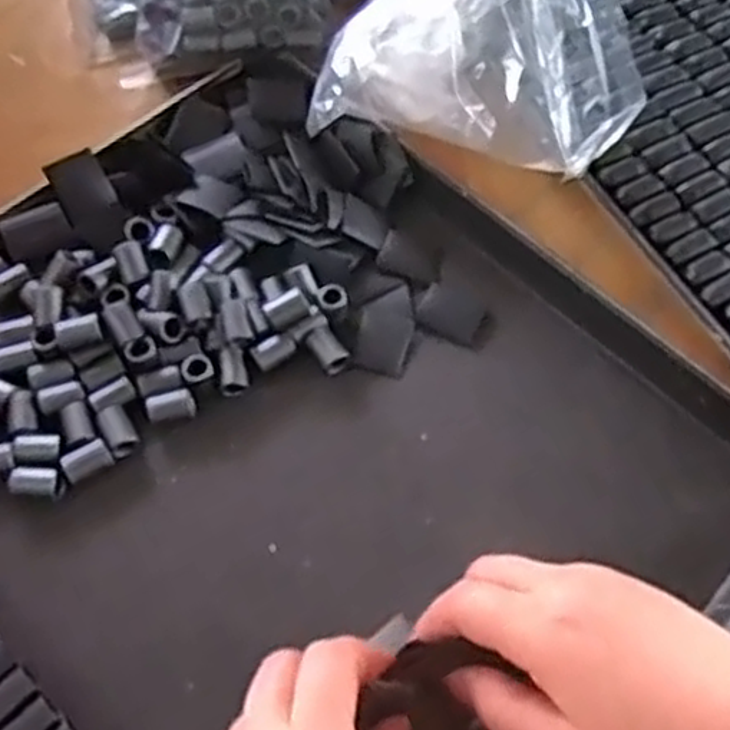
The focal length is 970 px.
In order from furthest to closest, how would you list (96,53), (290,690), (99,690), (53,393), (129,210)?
1. (96,53)
2. (129,210)
3. (53,393)
4. (99,690)
5. (290,690)

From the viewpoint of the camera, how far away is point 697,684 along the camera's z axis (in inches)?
13.25

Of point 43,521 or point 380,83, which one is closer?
point 43,521

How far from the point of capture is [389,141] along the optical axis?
1.727ft

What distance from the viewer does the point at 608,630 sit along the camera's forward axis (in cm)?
34.7

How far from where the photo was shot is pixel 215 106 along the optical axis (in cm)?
54.9

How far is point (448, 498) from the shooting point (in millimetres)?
453

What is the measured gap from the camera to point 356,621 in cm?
43.4

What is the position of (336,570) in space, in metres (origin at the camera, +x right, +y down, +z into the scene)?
(-0.011, 0.090, 0.445)

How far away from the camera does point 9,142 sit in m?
0.58

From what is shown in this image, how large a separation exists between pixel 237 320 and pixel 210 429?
53 mm

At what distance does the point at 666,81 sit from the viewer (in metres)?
0.56

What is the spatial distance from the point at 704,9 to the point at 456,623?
0.42 metres

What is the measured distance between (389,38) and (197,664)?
0.32 m

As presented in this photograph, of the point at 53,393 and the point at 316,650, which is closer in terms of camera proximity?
the point at 316,650

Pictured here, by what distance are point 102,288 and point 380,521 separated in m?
0.18

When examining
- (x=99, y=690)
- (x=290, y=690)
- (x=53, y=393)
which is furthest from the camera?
(x=53, y=393)

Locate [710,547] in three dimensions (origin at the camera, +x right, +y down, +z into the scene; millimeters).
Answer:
(160, 85, 445)

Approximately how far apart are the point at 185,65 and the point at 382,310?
204mm

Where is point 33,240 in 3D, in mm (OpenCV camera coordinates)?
(-166, -65, 516)

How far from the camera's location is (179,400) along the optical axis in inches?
18.67

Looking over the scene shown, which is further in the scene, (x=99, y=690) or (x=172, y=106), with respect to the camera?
(x=172, y=106)

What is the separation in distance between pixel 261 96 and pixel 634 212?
0.22 metres
